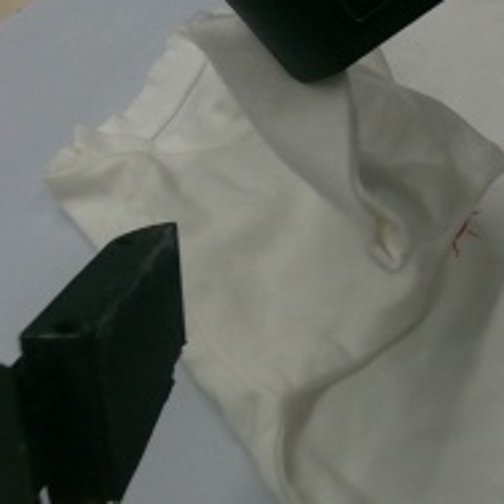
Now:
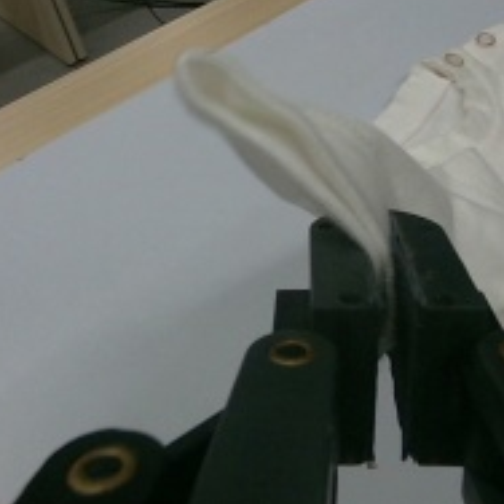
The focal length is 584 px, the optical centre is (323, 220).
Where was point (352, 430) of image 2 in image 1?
on the gripper
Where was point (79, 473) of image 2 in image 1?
on the gripper
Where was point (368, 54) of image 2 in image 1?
[131, 30]
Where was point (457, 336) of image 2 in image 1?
on the gripper
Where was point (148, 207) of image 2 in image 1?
out of view
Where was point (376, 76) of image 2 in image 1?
[137, 55]
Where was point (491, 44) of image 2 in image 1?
out of view
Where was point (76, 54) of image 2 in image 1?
out of view
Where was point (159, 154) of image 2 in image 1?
out of view
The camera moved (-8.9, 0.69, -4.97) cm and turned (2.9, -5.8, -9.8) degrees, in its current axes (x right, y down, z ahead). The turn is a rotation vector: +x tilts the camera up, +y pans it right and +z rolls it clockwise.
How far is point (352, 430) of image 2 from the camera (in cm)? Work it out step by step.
Same point in image 1: it moves with the camera, so can't triangulate
Depth ≈ 8.1 cm
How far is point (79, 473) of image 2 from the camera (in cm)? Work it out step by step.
Same point in image 1: it moves with the camera, so can't triangulate
Depth ≈ 5.8 cm
